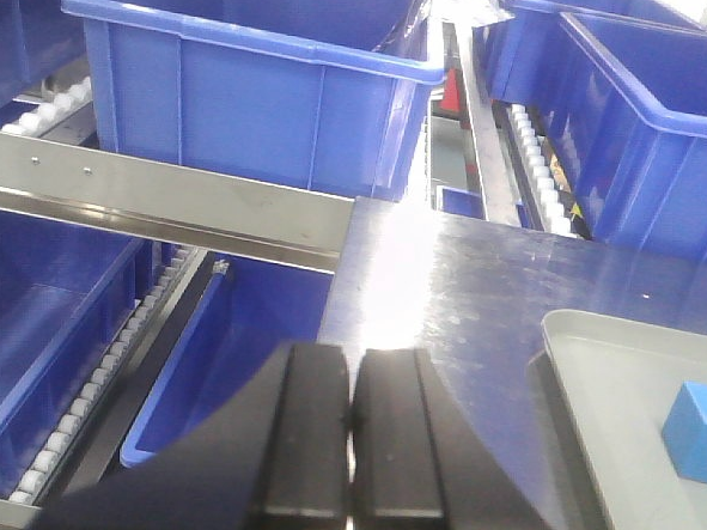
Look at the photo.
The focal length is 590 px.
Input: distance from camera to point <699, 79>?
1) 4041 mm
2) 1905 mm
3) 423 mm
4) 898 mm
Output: 4
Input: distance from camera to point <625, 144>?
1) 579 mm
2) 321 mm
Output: 1
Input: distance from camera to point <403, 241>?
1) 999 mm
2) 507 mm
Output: 2
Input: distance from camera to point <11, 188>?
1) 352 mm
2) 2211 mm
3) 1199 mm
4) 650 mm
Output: 4
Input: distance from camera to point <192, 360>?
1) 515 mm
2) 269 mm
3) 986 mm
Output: 3
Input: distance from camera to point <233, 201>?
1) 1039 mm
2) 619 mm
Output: 2
